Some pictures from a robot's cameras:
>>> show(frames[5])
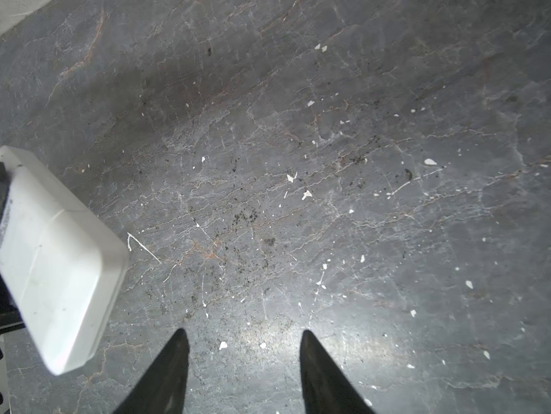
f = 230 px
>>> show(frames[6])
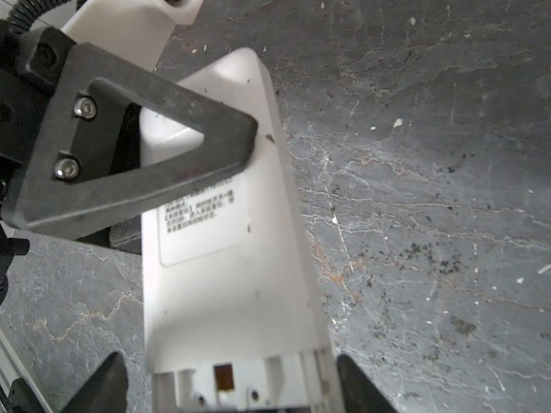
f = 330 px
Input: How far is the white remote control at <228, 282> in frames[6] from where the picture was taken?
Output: 0.090 m
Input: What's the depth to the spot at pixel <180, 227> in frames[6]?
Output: 0.099 m
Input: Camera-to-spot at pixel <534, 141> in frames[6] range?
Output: 0.212 m
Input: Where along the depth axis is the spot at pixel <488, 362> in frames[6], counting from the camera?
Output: 0.217 m
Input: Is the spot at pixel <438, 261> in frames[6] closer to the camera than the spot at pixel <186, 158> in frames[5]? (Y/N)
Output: Y
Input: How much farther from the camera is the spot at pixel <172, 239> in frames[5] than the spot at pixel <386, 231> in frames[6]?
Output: 0.049 m
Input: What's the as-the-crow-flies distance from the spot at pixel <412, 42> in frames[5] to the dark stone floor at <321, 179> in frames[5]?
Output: 0.141 m
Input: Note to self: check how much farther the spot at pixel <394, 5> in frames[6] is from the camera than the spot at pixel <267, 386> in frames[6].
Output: 0.166 m
